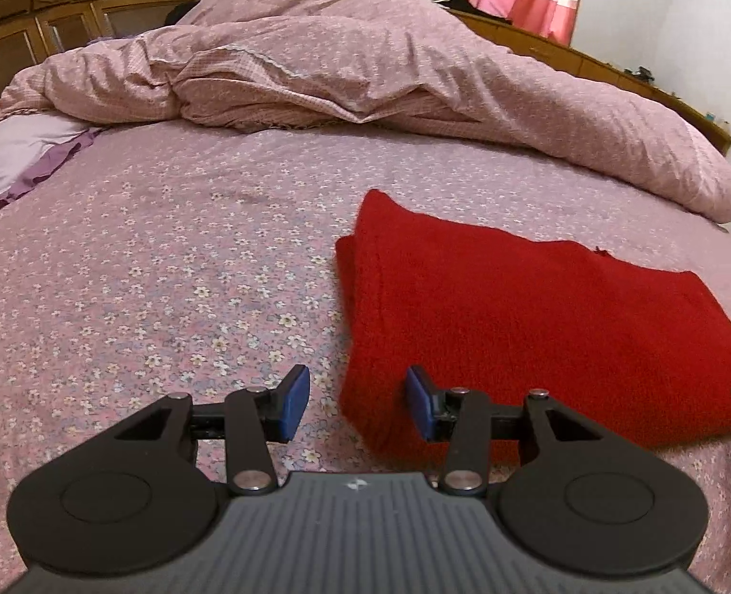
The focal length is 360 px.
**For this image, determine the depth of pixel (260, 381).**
Approximately 202 mm.

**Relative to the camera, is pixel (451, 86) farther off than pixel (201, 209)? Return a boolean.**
True

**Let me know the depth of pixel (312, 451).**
Approximately 175 mm.

